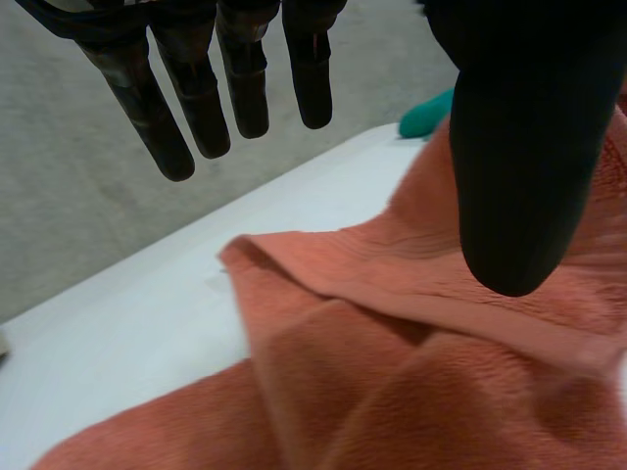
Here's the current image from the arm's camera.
**Question:** how much further back is the point at [136, 356] compared to the point at [137, 442]
Give it in cm. A rough figure will do. Leave out the unit.
**Answer:** 12

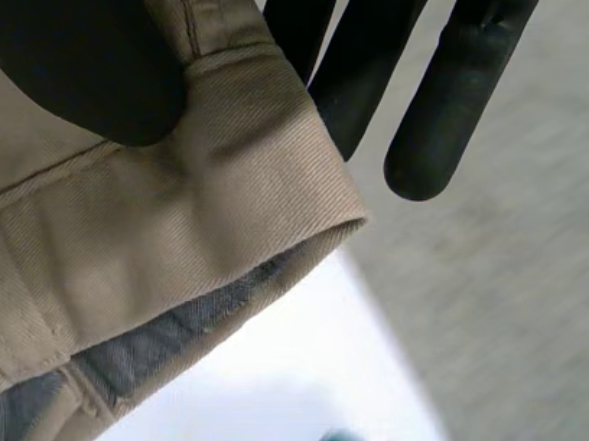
**Question:** how much further back is the point at [511, 373] compared to the point at [283, 415]
Give it in cm. A rough figure will do. Leave out the unit.
**Answer:** 21

